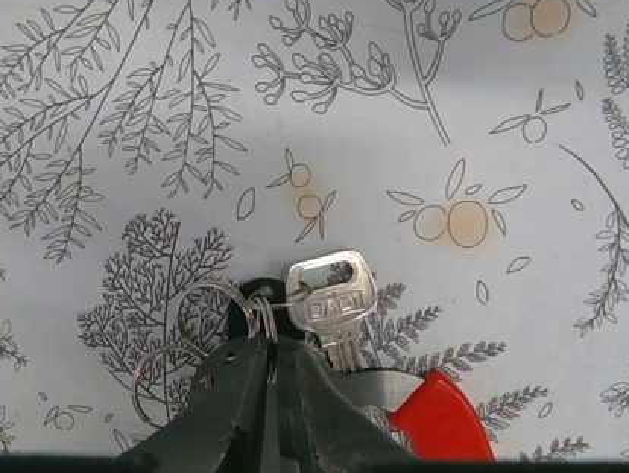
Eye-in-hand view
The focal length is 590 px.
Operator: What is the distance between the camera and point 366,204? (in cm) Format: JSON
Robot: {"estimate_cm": 16.6}
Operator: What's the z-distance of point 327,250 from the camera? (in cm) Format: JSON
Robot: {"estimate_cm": 16.6}
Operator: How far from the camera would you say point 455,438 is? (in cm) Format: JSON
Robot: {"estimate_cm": 16.5}
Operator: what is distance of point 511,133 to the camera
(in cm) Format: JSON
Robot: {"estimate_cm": 16.4}
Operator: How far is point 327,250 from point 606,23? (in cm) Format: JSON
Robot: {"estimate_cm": 9.4}
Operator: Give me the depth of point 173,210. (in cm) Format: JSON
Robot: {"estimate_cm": 16.6}
